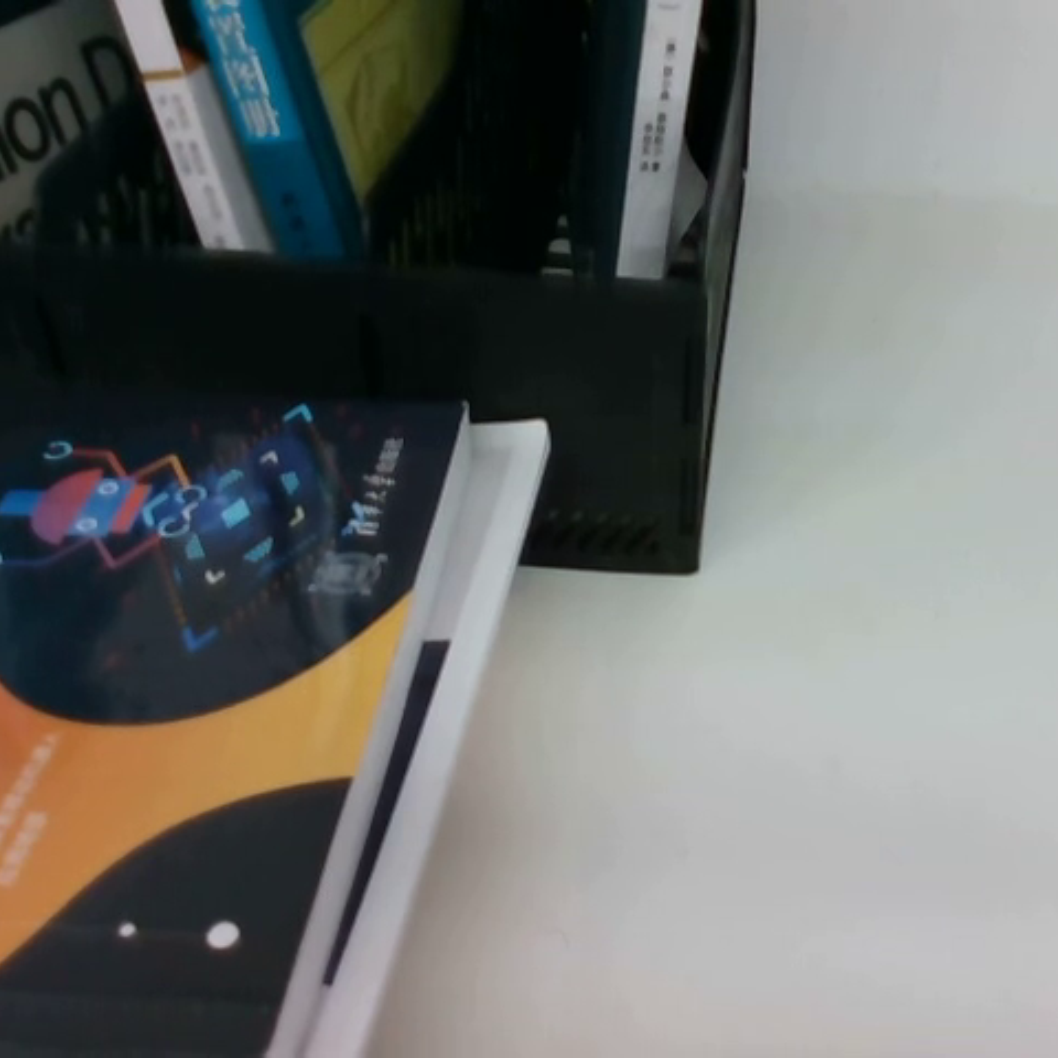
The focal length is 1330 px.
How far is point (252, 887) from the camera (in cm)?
22.4
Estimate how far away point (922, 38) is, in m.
0.538
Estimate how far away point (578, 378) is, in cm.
33.7
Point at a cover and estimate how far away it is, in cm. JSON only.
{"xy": [210, 560], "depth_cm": 28.6}
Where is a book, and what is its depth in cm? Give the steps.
Location: (166, 45)
Edges: (163, 135), (225, 114)
Size in the image = sqrt((225 - 163)^2 + (135 - 114)^2) = 65 px
True size: about 1.8 cm
Distance = focal length * true size / size in the image = 1330 * 1.8 / 65 = 36.8 cm
